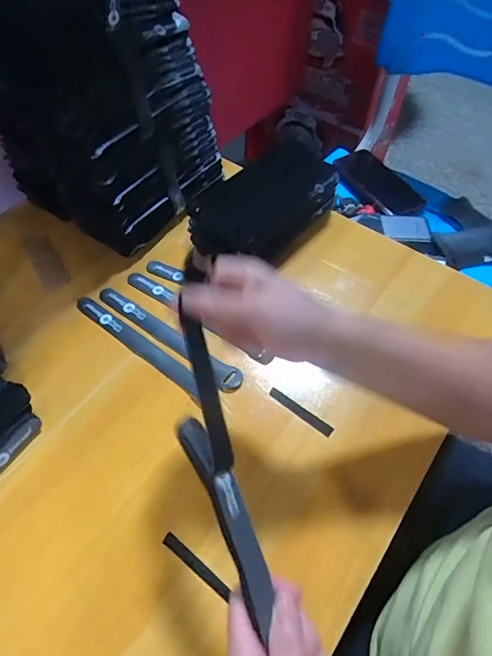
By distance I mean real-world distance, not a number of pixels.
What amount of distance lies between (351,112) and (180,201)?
0.880 m

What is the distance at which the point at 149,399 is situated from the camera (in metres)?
0.427

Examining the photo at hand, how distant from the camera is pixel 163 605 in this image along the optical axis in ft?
1.097

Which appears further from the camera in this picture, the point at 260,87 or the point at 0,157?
the point at 260,87

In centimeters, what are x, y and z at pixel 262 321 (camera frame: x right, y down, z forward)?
(1.2, -0.5, 31.6)

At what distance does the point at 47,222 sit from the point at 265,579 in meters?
0.538

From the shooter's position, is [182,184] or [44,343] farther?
[182,184]

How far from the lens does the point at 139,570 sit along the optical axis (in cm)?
34.5

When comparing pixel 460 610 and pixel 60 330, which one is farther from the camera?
pixel 60 330

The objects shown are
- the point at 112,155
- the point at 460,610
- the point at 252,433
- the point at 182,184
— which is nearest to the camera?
the point at 460,610

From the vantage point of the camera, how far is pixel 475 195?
180.5 centimetres

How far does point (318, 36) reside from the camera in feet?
3.921

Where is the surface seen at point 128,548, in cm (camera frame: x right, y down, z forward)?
(-9.6, 18.0, 35.3)

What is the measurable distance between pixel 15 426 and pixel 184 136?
40.3 cm

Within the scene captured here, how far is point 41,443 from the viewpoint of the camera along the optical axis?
40.5cm

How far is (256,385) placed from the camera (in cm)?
44.2

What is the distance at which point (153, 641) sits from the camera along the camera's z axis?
1.054 ft

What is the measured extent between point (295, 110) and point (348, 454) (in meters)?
1.201

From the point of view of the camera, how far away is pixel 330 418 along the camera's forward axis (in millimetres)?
423

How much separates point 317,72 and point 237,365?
43.56 inches

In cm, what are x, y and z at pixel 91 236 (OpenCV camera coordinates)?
(-20.4, -12.1, 56.7)

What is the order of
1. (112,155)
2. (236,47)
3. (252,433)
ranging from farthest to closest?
(236,47) > (112,155) > (252,433)

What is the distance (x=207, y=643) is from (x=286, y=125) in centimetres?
138.3
